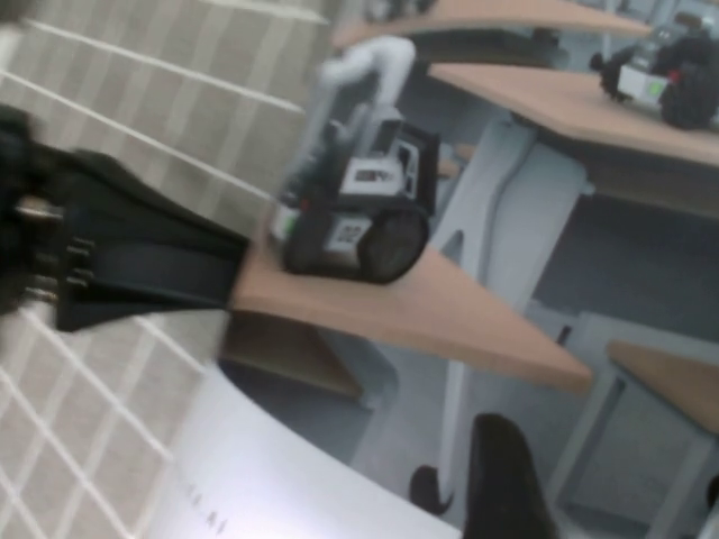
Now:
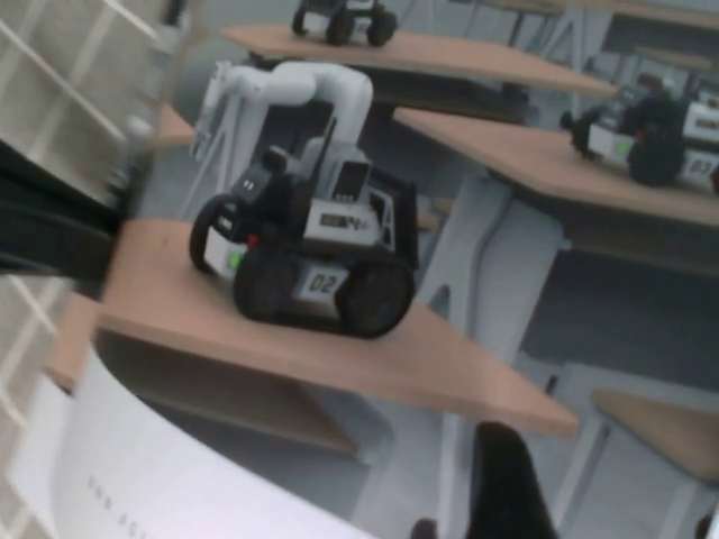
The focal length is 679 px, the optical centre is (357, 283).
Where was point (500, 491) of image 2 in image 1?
on the gripper
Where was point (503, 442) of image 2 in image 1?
on the gripper
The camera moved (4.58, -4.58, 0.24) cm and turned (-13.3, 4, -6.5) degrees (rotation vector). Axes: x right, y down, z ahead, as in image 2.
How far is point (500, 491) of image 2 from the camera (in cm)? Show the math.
In image 1: it moves with the camera, so can't triangulate
Estimated depth ≈ 9.1 cm
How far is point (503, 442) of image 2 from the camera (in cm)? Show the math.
In image 1: it moves with the camera, so can't triangulate
Estimated depth ≈ 10.4 cm
